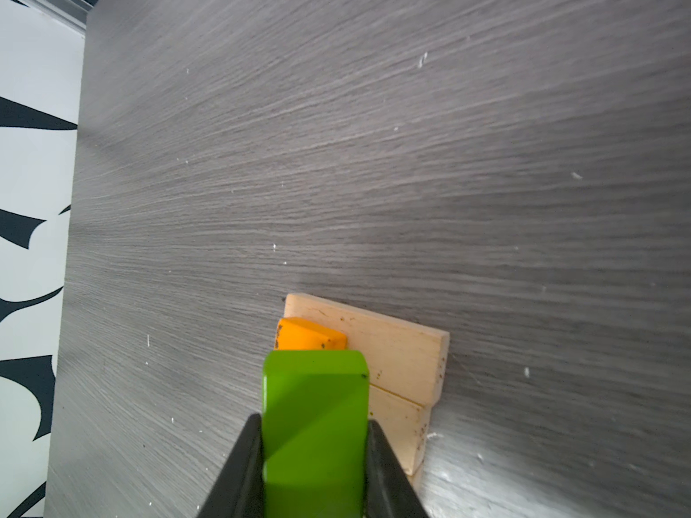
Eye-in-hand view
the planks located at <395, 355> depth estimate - 11 cm
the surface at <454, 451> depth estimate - 11 cm
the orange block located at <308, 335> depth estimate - 12 cm
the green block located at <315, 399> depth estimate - 8 cm
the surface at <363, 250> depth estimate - 14 cm
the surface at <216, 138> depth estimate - 21 cm
